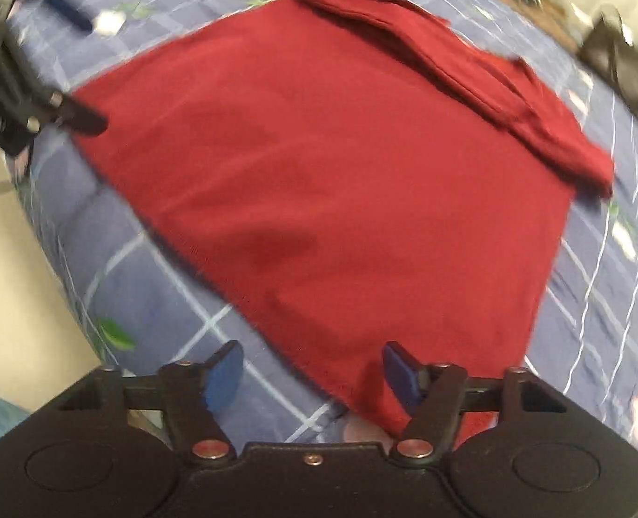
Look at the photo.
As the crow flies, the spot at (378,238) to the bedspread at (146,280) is 137 mm.
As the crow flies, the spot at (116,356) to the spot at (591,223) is 440 mm.
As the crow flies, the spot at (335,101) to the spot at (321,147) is 61 mm.
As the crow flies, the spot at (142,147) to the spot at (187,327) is 129 mm.
